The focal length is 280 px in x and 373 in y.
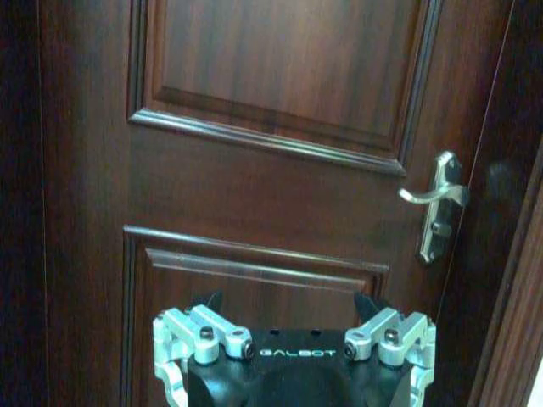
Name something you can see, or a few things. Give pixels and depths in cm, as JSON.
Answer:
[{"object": "silver handle", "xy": [435, 197], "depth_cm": 40.1}, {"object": "dark wooden door", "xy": [271, 170], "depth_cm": 42.1}]

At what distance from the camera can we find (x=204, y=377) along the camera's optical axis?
11.5 centimetres

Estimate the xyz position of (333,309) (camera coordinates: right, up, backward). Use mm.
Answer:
(103, -130, -472)

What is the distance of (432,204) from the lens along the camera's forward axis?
446 mm

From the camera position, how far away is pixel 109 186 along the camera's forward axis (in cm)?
40.1

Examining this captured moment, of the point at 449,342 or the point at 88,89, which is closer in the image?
the point at 88,89

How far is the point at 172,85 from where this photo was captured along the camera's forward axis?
388 mm

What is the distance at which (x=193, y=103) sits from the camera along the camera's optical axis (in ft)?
1.294

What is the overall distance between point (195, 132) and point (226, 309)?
217mm

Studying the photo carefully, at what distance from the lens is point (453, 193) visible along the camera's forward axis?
0.404m

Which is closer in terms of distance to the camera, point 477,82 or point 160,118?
point 160,118

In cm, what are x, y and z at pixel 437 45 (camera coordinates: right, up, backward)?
(24.5, 18.3, -41.1)

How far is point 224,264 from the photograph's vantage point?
440 millimetres

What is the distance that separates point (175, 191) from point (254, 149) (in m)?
0.128

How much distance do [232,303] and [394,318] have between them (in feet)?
1.157

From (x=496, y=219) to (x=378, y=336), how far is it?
1.281ft

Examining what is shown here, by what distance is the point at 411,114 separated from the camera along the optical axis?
42.7 centimetres

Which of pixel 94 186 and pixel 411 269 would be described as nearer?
pixel 94 186
